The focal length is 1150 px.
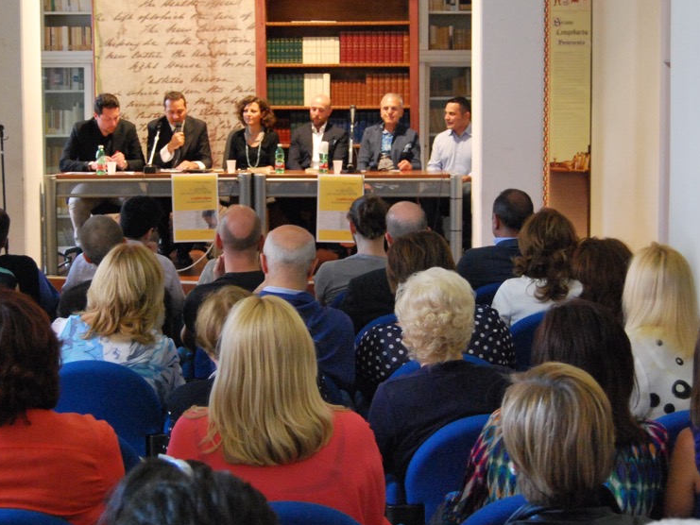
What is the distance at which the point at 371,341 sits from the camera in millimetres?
3764

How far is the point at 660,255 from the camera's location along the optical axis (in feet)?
11.0

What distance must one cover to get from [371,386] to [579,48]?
22.8 ft

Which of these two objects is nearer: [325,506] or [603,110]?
[325,506]

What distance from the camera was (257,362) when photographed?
2363mm

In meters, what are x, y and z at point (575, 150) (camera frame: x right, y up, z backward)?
(1.98, 0.98, -10.18)

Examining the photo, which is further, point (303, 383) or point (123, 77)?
point (123, 77)

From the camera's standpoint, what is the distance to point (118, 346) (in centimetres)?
349

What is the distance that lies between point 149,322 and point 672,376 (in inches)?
61.4

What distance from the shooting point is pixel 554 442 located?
6.36 feet

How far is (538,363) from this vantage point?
2.71 metres

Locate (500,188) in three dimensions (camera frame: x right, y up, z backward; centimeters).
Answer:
(108, 53, -833)

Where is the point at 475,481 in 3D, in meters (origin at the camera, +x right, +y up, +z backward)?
(0.26, -0.46, -2.43)

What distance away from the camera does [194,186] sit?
25.6ft

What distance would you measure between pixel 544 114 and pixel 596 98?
81 cm

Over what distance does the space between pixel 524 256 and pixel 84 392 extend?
189 cm

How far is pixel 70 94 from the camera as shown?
1060cm

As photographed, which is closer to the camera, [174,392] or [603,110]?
[174,392]

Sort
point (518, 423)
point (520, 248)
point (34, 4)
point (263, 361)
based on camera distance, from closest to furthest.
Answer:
1. point (518, 423)
2. point (263, 361)
3. point (520, 248)
4. point (34, 4)

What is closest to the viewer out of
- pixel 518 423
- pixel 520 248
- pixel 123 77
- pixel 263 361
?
pixel 518 423

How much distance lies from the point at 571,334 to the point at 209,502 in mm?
1464

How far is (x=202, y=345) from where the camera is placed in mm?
3391

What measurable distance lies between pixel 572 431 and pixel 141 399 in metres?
1.68
